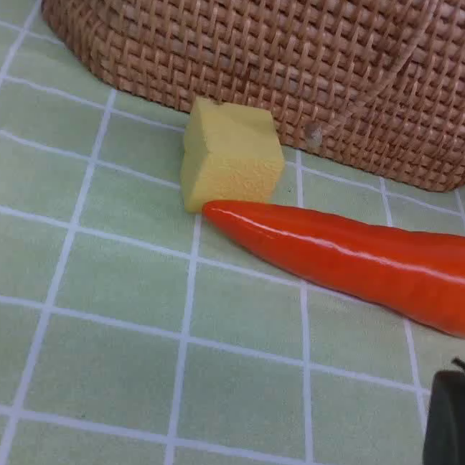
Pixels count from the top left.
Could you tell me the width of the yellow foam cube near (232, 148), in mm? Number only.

43

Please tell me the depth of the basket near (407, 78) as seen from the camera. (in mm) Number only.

290

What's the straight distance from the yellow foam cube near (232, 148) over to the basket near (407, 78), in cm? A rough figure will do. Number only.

9

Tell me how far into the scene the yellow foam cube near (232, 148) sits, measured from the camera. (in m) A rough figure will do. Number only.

0.26

